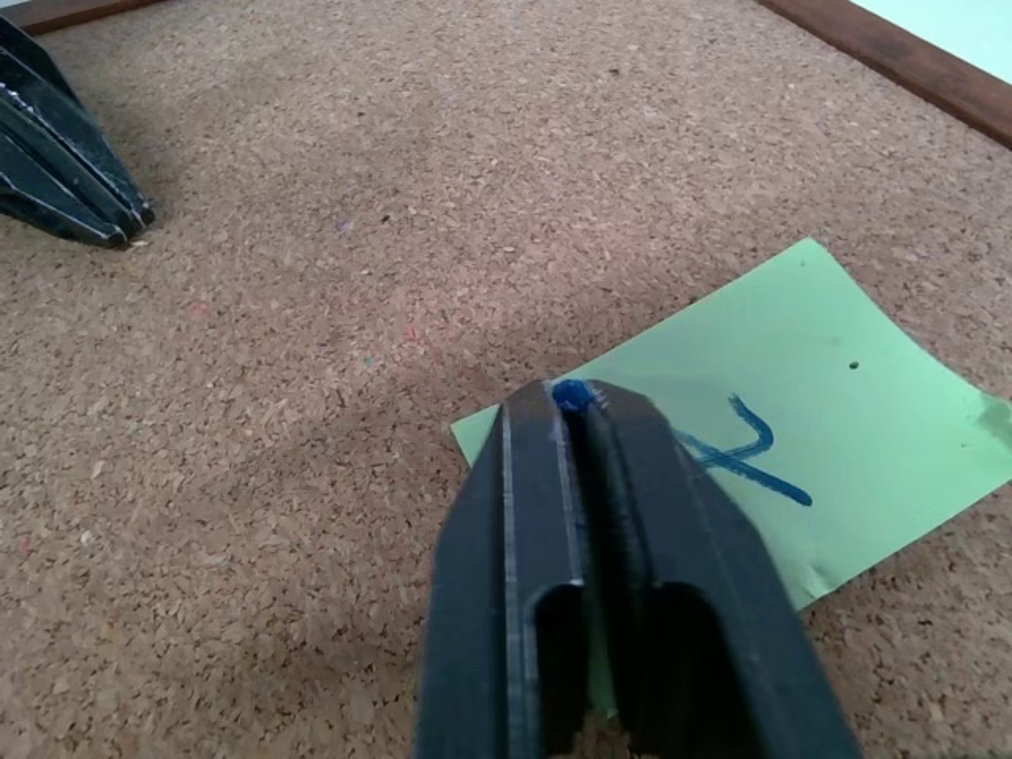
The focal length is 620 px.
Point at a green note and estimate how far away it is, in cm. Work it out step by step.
Position in the image: (799, 419)
Opposite edges: (696, 304), (930, 530)
Size in the image = sqrt((930 - 696)^2 + (530 - 304)^2) = 325 px
Actual size ≈ 5.3 cm
Distance from the camera = focal length * actual size / size in the image = 620 * 5.3 / 325 = 10.1 cm
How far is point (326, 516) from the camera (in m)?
0.099
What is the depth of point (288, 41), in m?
0.185
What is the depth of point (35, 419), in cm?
11.2
